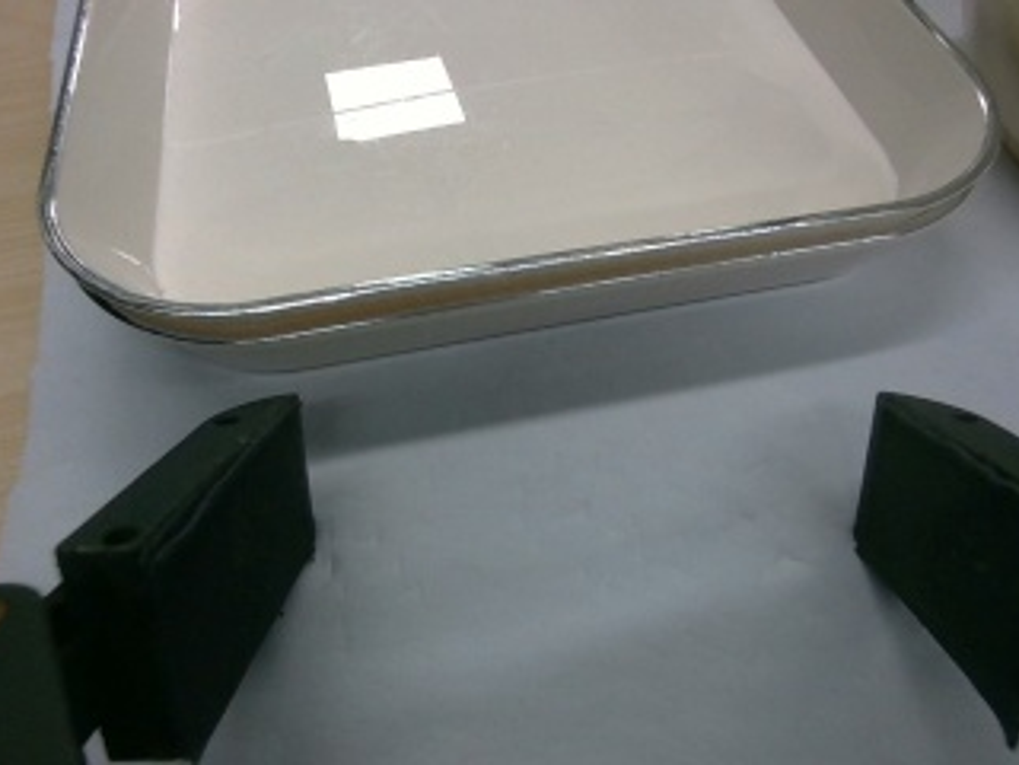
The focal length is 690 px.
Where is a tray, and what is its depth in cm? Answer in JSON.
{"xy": [527, 176], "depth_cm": 13.7}
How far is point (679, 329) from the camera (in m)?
0.122
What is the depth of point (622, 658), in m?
0.093
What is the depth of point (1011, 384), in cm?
11.8
